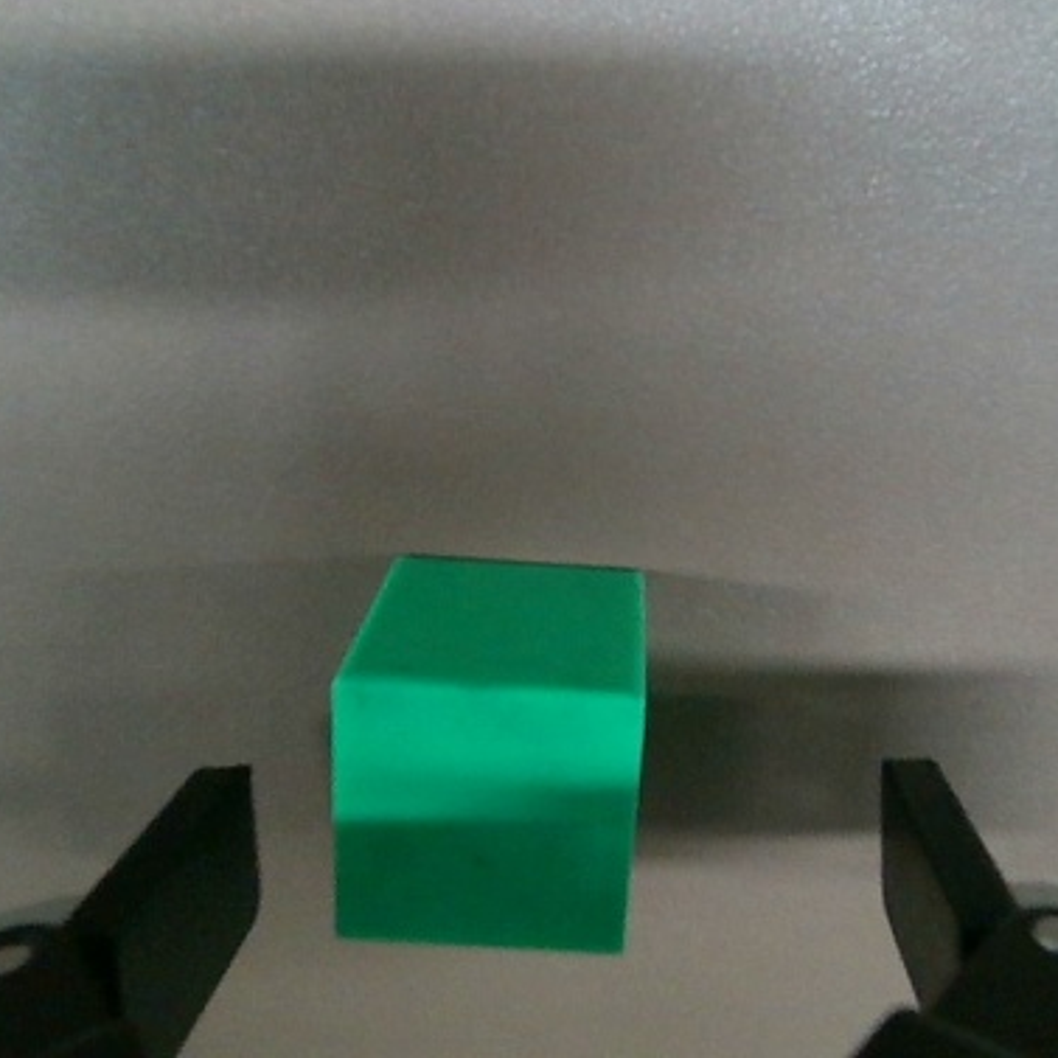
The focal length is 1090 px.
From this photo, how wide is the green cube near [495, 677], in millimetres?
34mm

